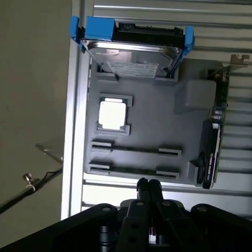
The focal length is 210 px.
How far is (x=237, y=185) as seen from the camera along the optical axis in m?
0.340

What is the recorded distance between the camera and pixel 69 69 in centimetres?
35.6

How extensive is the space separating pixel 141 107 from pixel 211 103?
0.153 m

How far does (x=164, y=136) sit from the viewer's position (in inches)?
13.26

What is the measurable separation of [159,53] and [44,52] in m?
1.239

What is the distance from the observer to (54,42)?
125.4 centimetres

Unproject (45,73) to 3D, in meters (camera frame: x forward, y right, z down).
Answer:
(1.263, -0.487, -0.319)

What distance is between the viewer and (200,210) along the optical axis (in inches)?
4.01

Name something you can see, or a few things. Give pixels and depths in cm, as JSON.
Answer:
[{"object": "hard drive", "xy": [132, 52], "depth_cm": 20.7}, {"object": "ram", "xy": [132, 171], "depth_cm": 33.5}, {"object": "grey tray", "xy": [153, 121], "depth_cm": 33.8}]

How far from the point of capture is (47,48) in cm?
125.9

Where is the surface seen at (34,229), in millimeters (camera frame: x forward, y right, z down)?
(1298, -576, 650)

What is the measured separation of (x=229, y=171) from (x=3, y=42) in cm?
145.0

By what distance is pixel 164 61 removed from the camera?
0.736ft

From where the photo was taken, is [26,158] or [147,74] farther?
[26,158]

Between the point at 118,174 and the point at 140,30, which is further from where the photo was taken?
the point at 118,174

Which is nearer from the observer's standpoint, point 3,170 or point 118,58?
point 118,58

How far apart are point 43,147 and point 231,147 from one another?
1.146 metres

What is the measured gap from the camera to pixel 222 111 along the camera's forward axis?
0.260 metres
